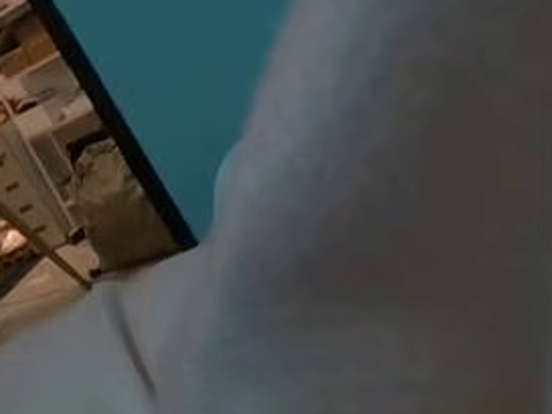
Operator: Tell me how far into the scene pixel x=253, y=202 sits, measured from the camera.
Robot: 6.2 centimetres
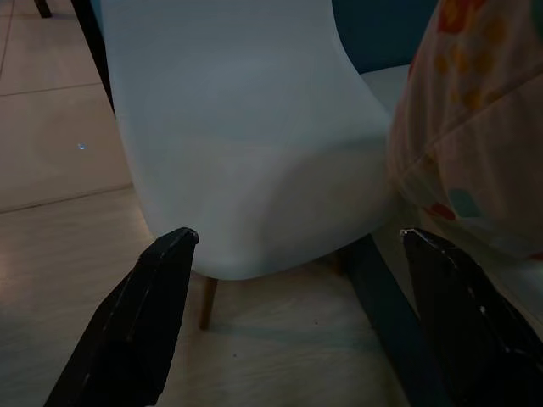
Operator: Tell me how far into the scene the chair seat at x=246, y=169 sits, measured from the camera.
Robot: 54.3 centimetres
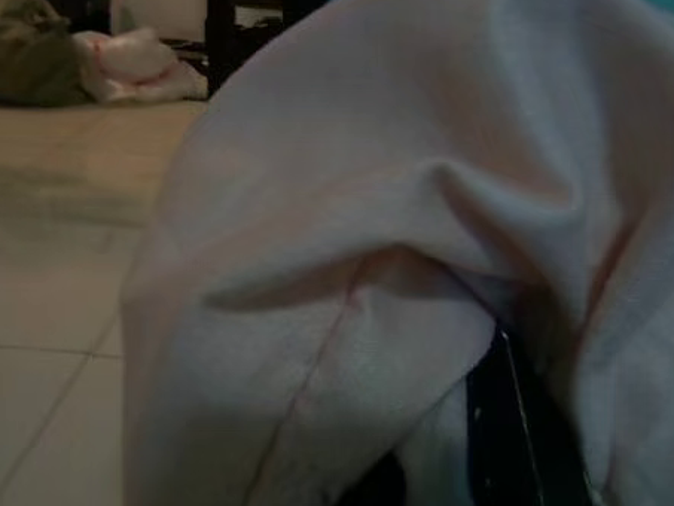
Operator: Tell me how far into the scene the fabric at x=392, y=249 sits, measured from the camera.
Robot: 7.5 centimetres
